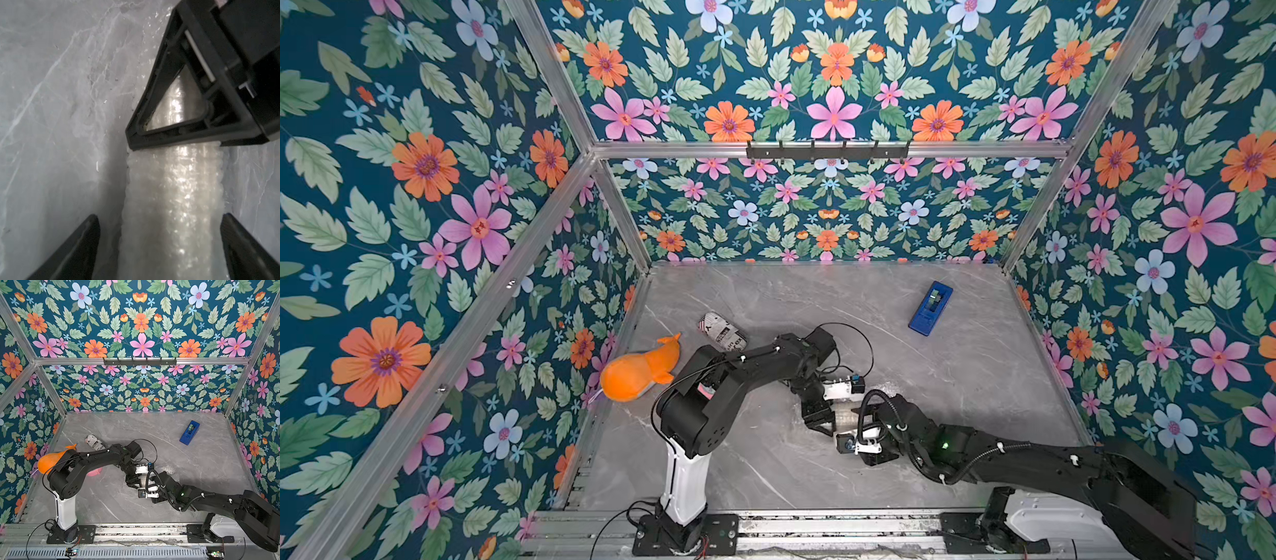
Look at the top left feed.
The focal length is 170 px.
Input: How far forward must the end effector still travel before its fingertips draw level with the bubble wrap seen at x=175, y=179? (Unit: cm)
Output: 1.4
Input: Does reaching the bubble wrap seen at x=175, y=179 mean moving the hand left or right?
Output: right
